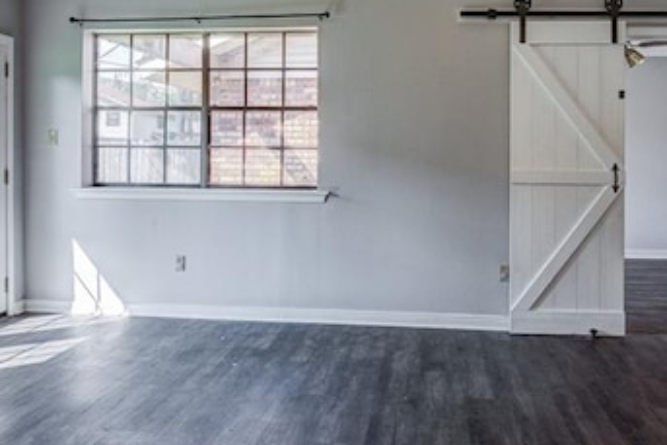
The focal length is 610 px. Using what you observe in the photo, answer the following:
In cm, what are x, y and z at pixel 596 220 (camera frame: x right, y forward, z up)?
(188, 425, 2)

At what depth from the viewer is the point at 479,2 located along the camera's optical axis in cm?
428

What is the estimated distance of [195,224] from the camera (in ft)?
15.7

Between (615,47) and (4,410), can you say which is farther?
(615,47)

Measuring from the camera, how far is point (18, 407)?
320 centimetres

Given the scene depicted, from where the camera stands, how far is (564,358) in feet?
12.6

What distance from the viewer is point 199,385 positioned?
3.44m

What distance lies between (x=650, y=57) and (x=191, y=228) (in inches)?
242

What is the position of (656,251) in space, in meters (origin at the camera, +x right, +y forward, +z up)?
(4.16, 7.62, -0.37)

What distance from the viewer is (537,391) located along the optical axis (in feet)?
10.7

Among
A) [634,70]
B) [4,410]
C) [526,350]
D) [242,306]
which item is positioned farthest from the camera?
[634,70]

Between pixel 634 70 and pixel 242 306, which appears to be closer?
pixel 242 306

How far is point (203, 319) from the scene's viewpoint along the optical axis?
188 inches

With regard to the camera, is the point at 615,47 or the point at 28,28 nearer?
the point at 615,47

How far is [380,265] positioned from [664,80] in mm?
5324

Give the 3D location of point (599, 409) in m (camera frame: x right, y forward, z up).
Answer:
(1.34, 3.03, -0.93)

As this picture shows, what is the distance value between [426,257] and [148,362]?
201 cm

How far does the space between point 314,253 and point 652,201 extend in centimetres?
523

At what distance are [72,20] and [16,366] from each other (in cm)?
264

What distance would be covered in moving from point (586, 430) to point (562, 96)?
2.38 m

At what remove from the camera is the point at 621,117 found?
13.8 ft

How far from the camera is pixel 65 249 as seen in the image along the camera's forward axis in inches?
197

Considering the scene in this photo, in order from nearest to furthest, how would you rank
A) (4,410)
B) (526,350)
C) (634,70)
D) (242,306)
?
(4,410), (526,350), (242,306), (634,70)
